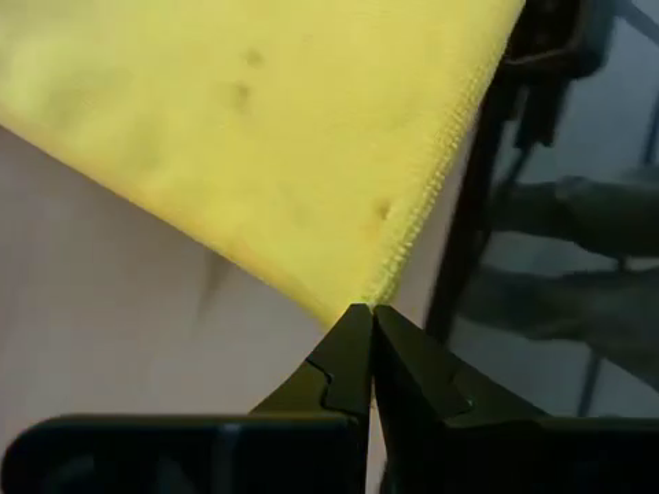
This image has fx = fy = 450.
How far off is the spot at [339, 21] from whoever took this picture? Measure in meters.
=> 0.195
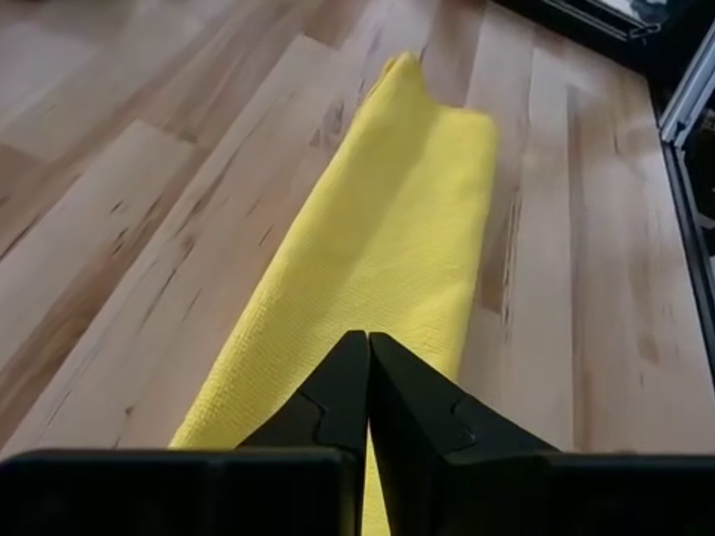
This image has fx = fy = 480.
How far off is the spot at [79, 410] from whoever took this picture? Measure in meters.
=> 0.170
